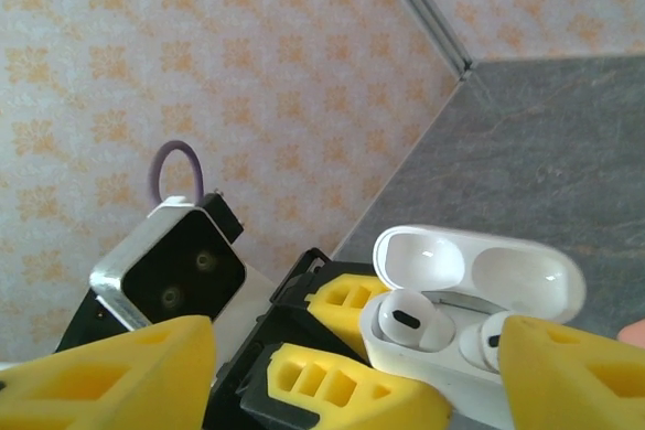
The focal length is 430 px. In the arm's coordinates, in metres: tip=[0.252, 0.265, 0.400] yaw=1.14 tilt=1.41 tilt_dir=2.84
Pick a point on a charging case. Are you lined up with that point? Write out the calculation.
Charging case: pixel (479, 275)
Going straight down, the gripper lands at: (461, 409)
Error right in the image ≈ 0.019 m
Error up in the image ≈ 0.028 m
Image right, in the arm's axes = (cos(yaw), sin(yaw)) = (cos(1.14), sin(1.14)) = (0.418, 0.909)
Image up, in the arm's axes = (-sin(yaw), cos(yaw)) = (-0.909, 0.418)
Move = error right × image right + error up × image up = 0.019 × (0.418, 0.909) + 0.028 × (-0.909, 0.418) = (-0.018, 0.029) m
Target = tip + move = (0.252, 0.265) + (-0.018, 0.029) = (0.234, 0.294) m
Distance to move = √((-0.018)² + 0.029²) = 0.034 m
Lined up (within 0.02 m)? 0.034 ≥ 0.02, so no
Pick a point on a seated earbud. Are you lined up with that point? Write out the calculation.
Seated earbud: pixel (410, 320)
Going straight down, the gripper lands at: (461, 409)
Error right in the image ≈ 0.000 m
Error up in the image ≈ 0.017 m
Image right, in the arm's axes = (cos(yaw), sin(yaw)) = (cos(1.14), sin(1.14)) = (0.418, 0.909)
Image up, in the arm's axes = (-sin(yaw), cos(yaw)) = (-0.909, 0.418)
Move = error right × image right + error up × image up = 0.000 × (0.418, 0.909) + 0.017 × (-0.909, 0.418) = (-0.015, 0.007) m
Target = tip + move = (0.252, 0.265) + (-0.015, 0.007) = (0.237, 0.272) m
Distance to move = √((-0.015)² + 0.007²) = 0.017 m
Lined up (within 0.02 m)? 0.017 < 0.02, so yes
